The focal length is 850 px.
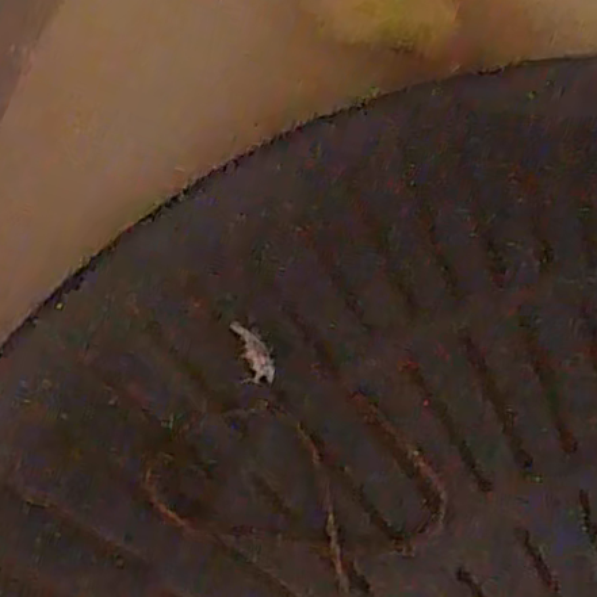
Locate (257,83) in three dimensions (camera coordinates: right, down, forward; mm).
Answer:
(-18, -94, 365)

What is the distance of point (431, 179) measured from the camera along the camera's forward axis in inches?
9.48

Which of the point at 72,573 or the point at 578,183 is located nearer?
the point at 72,573

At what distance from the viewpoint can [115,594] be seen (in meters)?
0.22

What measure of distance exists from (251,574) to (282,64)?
21.7 cm

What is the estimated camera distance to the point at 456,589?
0.21 m

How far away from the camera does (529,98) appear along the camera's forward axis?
0.24m

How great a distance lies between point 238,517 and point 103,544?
0.04m

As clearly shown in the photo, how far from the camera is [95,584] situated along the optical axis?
216mm

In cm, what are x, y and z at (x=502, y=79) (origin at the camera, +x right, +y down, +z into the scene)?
(5.9, -6.4, 24.3)

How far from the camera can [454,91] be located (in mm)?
246

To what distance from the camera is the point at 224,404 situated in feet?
0.75

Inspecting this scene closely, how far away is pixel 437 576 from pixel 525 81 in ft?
0.45

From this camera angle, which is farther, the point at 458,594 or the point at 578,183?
the point at 578,183

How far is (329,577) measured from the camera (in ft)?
0.71

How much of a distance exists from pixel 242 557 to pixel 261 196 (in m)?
0.10

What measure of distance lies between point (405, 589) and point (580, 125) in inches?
5.34

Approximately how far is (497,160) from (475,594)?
11.6 cm

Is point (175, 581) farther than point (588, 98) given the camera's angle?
No

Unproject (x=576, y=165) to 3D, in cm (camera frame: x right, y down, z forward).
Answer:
(7.9, -3.8, 23.9)

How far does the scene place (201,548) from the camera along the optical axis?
0.22m
